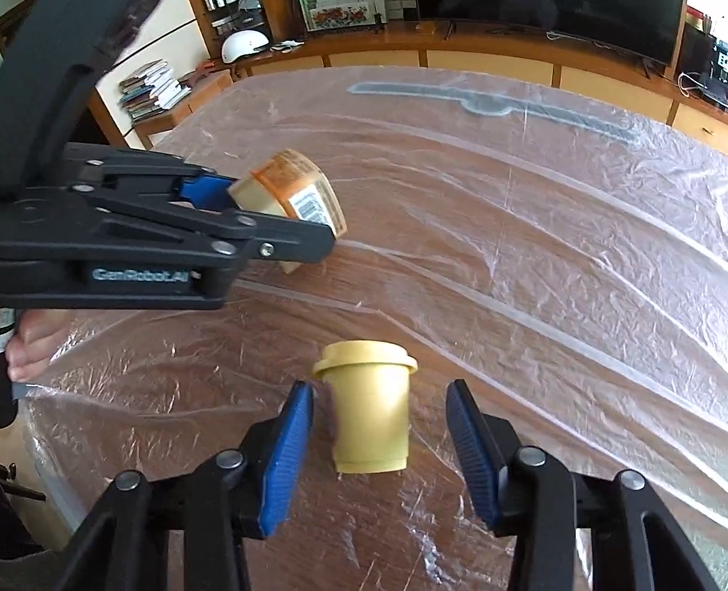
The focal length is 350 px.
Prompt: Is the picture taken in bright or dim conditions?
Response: Bright, with daylight-like lighting

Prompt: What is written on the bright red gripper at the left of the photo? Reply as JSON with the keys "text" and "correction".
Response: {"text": "GenRobot.AI", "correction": "The gripper at the left is black, not bright red."}

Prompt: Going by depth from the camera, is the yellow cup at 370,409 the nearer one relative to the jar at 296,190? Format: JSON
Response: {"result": true}

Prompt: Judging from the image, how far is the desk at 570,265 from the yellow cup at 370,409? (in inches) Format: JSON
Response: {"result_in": 4.9}

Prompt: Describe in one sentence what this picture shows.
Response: Black grippers with blue pads work over a table covered in clear plastic, one holding a small labelled container while a yellow lidded container stands between the jaws of another, with a wooden cabinet in the background.

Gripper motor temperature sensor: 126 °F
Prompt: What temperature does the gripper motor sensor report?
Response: 126 °F

